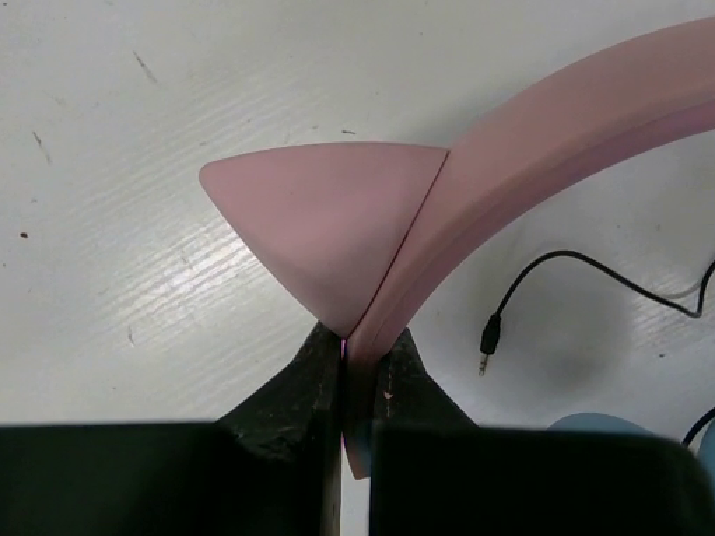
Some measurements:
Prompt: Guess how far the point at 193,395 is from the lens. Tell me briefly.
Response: The point at 193,395 sits about 29.0 cm away.

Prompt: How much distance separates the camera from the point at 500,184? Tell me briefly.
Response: The camera is 9.3 cm from the point at 500,184.

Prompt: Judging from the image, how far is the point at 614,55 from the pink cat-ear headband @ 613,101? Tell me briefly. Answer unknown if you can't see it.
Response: I get 1.4 cm.

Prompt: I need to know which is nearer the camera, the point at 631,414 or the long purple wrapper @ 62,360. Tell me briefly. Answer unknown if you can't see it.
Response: unknown

